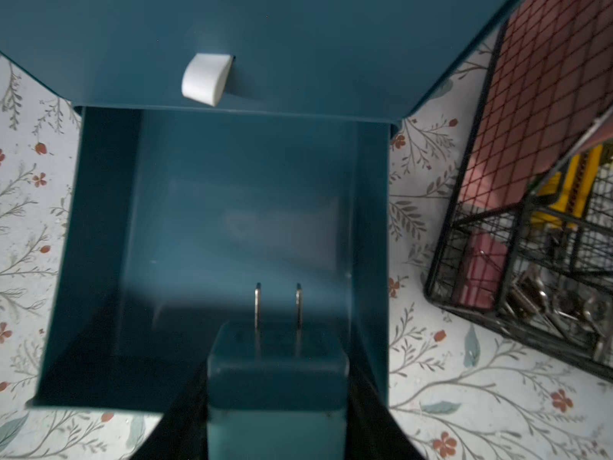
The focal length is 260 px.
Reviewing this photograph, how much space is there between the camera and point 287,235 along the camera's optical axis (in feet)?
0.670

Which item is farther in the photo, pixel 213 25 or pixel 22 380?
pixel 22 380

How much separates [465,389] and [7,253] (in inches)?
14.59

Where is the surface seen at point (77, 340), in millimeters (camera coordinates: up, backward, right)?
(-64, -148, -143)

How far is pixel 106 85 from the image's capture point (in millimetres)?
114

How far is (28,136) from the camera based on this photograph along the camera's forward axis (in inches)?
7.89

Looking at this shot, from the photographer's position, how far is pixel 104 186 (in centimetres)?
16.2

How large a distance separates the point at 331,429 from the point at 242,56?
123 mm

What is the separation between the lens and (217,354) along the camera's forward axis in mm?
70

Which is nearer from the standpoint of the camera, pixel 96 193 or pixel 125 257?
pixel 96 193

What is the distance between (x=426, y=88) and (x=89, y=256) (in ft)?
0.680

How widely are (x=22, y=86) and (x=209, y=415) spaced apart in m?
0.317

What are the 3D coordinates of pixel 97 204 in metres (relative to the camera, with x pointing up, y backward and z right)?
(0.016, -0.157, -0.138)

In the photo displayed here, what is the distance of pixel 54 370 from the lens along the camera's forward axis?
131mm

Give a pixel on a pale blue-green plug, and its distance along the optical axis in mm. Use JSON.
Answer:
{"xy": [274, 402], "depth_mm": 71}

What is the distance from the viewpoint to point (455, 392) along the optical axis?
0.202 meters

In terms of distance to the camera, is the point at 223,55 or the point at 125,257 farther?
the point at 125,257

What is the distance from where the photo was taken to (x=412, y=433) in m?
0.196
